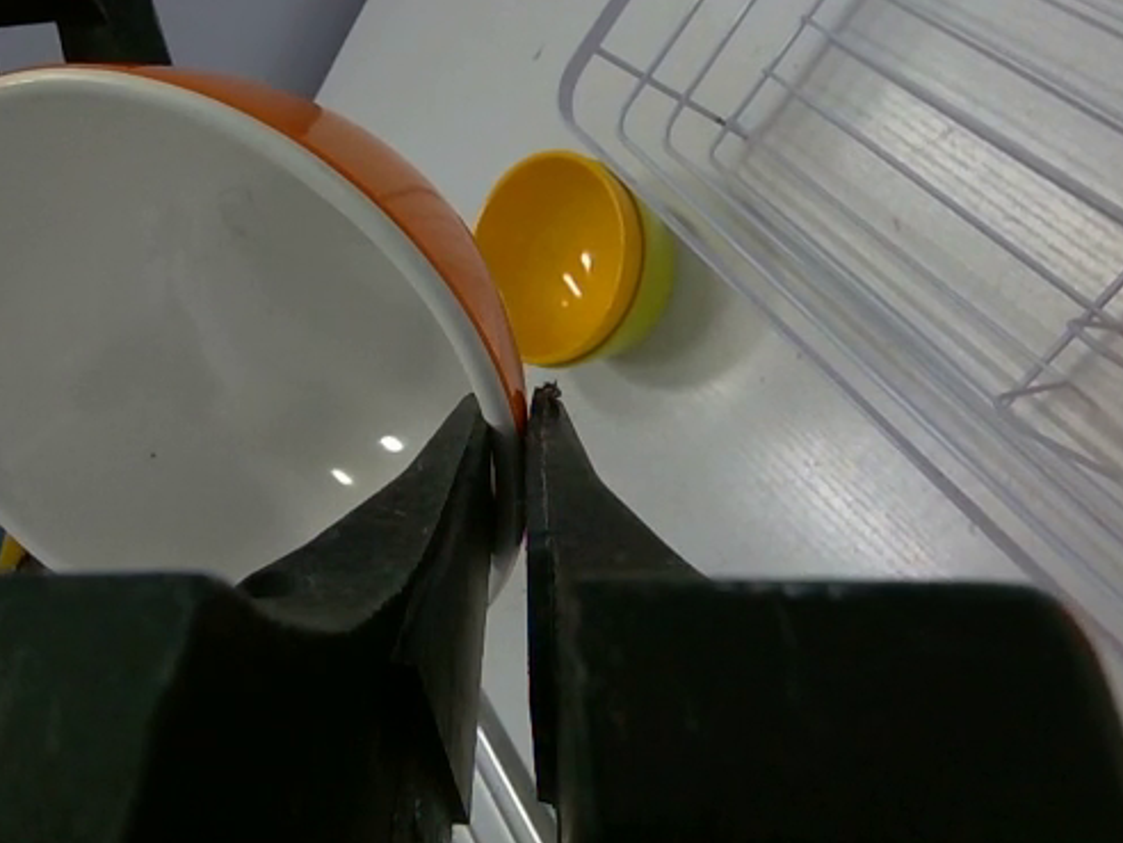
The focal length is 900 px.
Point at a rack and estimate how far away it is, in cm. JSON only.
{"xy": [946, 101], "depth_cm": 40.1}
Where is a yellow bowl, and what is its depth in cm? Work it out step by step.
Pixel: (580, 261)
Edge pixels: (539, 153), (617, 350)
Span in pixels = sqrt((617 - 539)^2 + (350 - 153)^2) = 212 px
True span ≈ 11.2 cm
Distance from the camera = focal length * true span / span in pixels = 900 * 11.2 / 212 = 47.5 cm
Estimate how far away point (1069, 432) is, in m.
0.347
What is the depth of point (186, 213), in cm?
16.6
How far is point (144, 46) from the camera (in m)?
0.224
